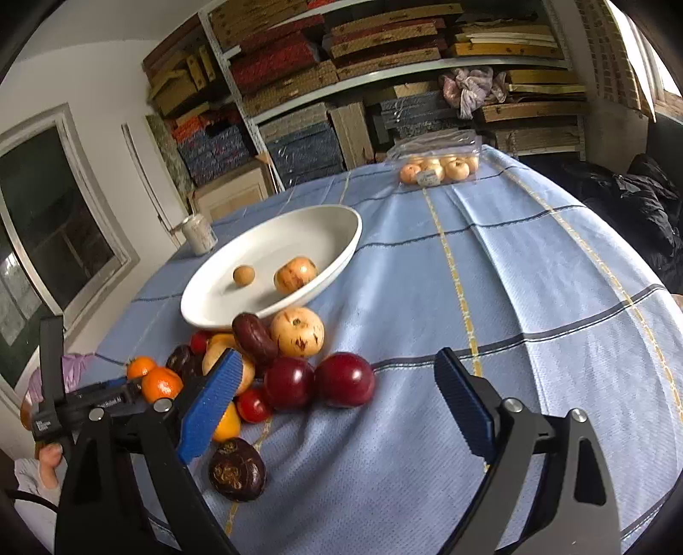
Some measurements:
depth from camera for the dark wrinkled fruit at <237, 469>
I'd estimate 12.6 centimeters.
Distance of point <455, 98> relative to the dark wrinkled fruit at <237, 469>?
approx 141.6 centimeters
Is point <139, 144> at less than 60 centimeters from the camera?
Nope.
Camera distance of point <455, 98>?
Maybe 93.1 centimeters.
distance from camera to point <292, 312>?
Estimated at 21.3 centimeters.
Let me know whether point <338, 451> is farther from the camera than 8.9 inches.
Nope.
